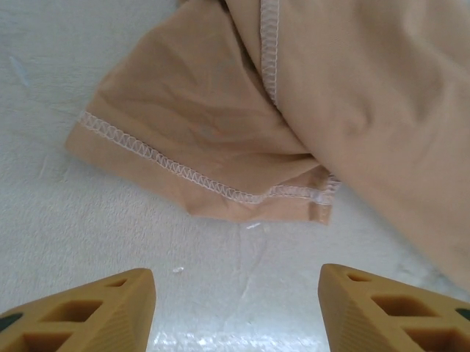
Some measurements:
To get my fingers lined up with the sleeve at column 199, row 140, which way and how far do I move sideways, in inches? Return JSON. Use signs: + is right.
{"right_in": -0.6}
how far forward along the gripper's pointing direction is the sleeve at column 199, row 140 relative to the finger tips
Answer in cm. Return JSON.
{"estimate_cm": 5.7}
